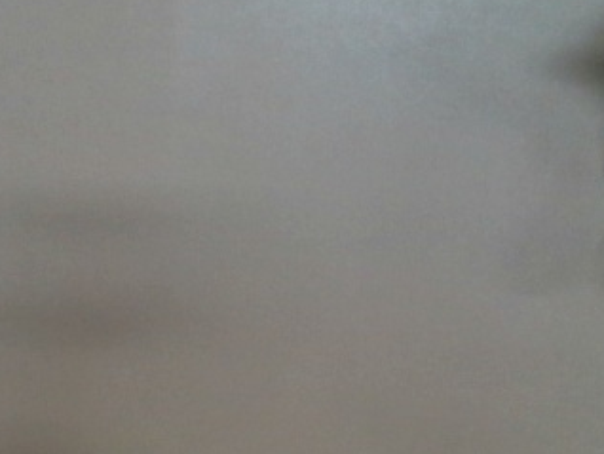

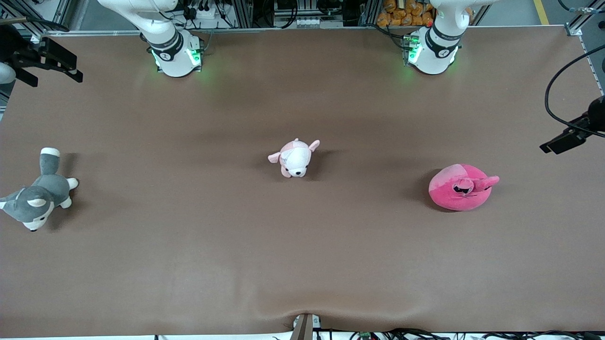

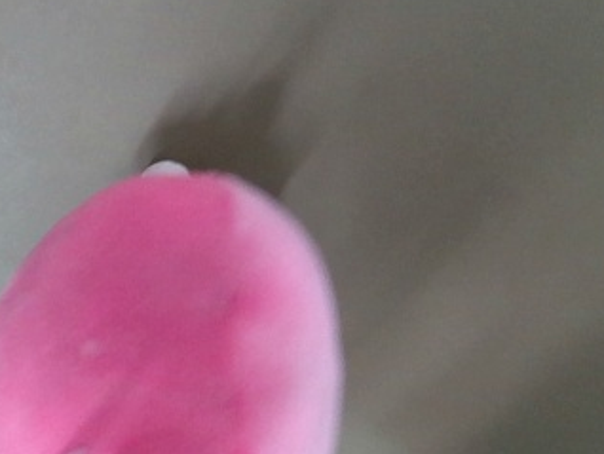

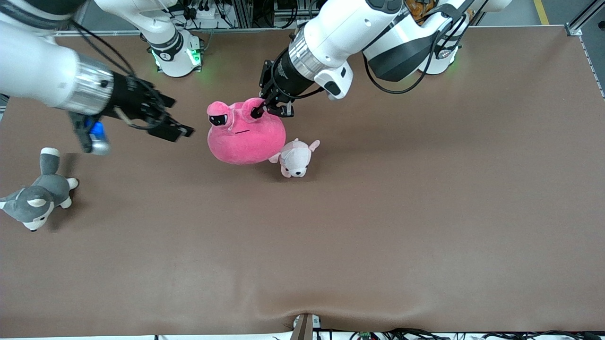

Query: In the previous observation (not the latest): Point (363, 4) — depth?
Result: Approx. 0.569 m
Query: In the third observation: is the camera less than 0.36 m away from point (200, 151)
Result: No
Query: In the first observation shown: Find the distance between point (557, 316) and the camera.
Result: Approx. 0.720 m
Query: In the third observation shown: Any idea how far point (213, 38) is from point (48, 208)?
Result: Approx. 0.220 m
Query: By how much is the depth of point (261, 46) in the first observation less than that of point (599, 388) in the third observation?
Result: 0.145 m
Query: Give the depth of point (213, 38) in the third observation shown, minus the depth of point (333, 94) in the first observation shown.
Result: -0.087 m
